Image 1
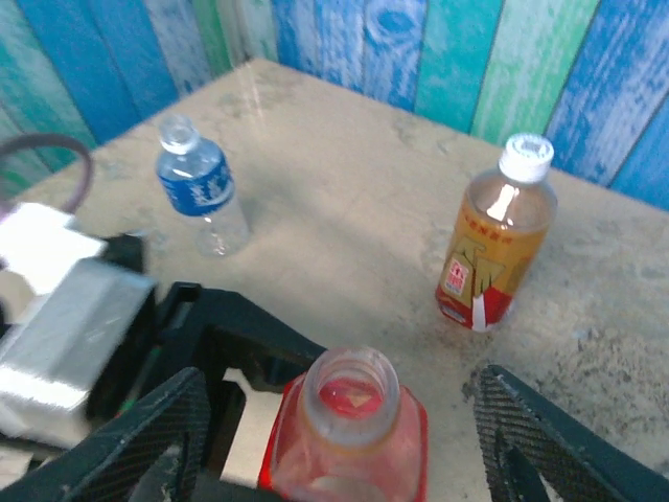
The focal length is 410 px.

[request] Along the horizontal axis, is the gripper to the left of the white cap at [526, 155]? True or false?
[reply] True.
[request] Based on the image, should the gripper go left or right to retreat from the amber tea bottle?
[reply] Left.
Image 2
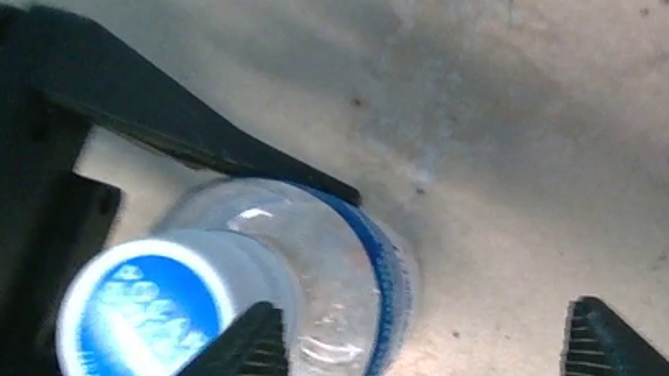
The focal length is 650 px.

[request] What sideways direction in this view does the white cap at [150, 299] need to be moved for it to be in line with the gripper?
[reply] Right.
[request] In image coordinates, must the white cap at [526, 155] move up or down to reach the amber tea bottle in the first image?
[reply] Down.
